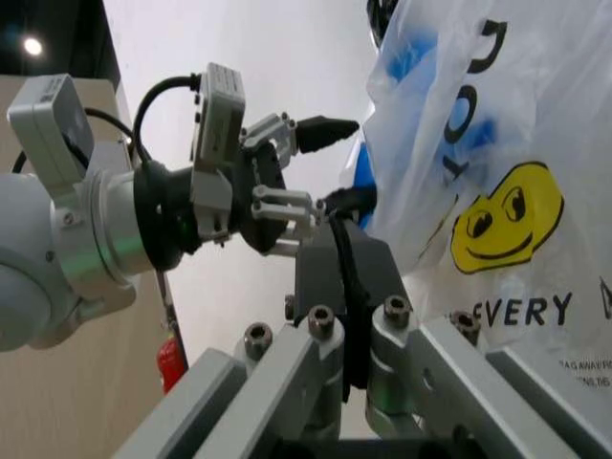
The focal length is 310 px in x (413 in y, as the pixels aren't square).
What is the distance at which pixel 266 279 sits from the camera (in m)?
0.584

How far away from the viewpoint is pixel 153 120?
828mm

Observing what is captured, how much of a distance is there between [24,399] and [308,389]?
6.803 feet

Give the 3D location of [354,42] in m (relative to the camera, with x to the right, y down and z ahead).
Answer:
(0.066, -0.184, 0.402)

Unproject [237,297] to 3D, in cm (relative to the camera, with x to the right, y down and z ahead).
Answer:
(-13.9, 10.5, 65.7)

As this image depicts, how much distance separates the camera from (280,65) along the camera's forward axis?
49.4cm

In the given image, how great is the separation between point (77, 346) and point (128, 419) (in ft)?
1.385

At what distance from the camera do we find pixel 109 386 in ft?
5.791

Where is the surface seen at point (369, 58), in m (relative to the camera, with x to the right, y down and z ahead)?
(0.084, -0.163, 0.390)

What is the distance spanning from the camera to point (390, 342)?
0.086 metres

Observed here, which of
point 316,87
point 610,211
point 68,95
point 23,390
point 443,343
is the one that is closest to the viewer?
point 443,343

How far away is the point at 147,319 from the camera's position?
6.579 feet

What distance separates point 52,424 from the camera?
1560 mm

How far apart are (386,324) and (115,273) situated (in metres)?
0.221

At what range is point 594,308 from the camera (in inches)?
10.45

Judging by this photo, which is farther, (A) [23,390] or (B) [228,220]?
(A) [23,390]

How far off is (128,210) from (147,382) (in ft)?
6.607

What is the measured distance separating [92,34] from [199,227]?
15.202 ft

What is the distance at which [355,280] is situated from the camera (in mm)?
105

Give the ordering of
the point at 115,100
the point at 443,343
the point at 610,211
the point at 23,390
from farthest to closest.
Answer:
the point at 115,100 → the point at 23,390 → the point at 610,211 → the point at 443,343

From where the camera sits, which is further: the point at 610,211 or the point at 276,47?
the point at 276,47

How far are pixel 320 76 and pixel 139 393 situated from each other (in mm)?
1965

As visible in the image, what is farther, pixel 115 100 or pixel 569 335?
pixel 115 100
